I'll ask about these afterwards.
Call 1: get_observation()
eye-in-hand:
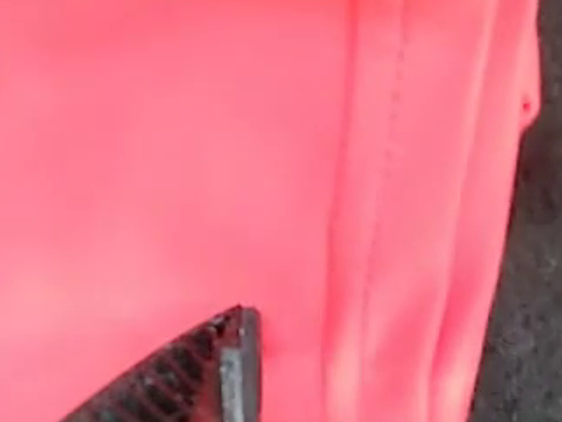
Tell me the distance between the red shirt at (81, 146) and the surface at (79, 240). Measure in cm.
1.6 cm
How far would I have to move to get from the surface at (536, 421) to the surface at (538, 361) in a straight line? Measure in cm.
1.3 cm
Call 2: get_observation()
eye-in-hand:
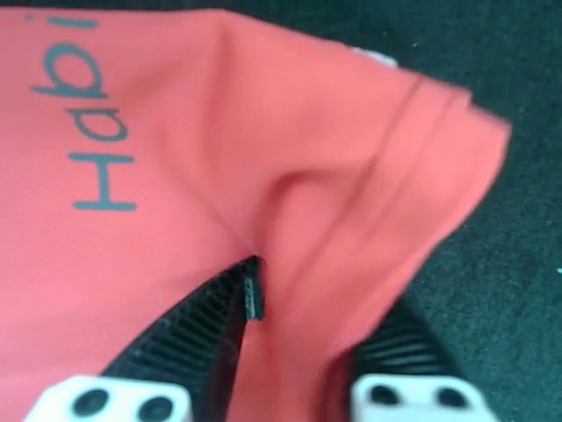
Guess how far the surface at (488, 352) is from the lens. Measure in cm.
13.9 cm
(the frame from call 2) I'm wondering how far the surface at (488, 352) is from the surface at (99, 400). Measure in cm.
12.5 cm
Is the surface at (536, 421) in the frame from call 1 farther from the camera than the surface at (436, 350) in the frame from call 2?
yes
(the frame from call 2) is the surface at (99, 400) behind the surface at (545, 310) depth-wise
no
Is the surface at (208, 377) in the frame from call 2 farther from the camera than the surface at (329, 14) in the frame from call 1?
no
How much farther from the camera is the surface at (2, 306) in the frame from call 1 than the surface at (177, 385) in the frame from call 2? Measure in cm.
5.9 cm
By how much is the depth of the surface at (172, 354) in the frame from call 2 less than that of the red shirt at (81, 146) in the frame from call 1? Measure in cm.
4.6 cm
